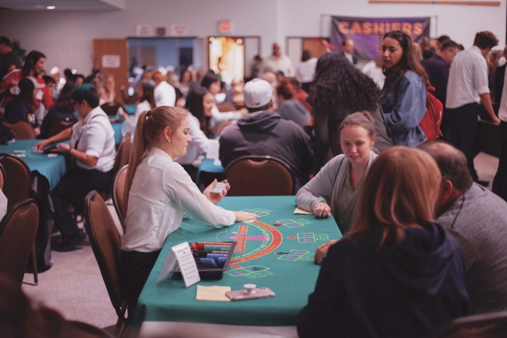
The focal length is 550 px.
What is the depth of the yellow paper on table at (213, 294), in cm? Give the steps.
Edges: (196, 289), (230, 290)
Physical size ≈ 10.8 cm
Size in pixels = sqrt((230 - 196)^2 + (290 - 289)^2) = 34 px
Distance from the camera = focal length * physical size / size in pixels = 550 * 10.8 / 34 = 174.7 cm
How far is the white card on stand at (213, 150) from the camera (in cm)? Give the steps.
Edges: (213, 139), (212, 159)
Physical size ≈ 16.7 cm
Size in pixels = sqrt((213 - 212)^2 + (159 - 139)^2) = 20 px
Distance from the camera = focal length * physical size / size in pixels = 550 * 16.7 / 20 = 459.2 cm
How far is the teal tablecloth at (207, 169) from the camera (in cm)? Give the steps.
Edges: (195, 182), (224, 169)
Physical size ≈ 24.7 cm
Size in pixels = sqrt((224 - 195)^2 + (182 - 169)^2) = 32 px
Distance from the camera = focal length * physical size / size in pixels = 550 * 24.7 / 32 = 424.5 cm
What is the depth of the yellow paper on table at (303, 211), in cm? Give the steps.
Edges: (293, 213), (313, 213)
Physical size ≈ 9.9 cm
Size in pixels = 313 - 293 = 20 px
Distance from the camera = focal length * physical size / size in pixels = 550 * 9.9 / 20 = 272.2 cm
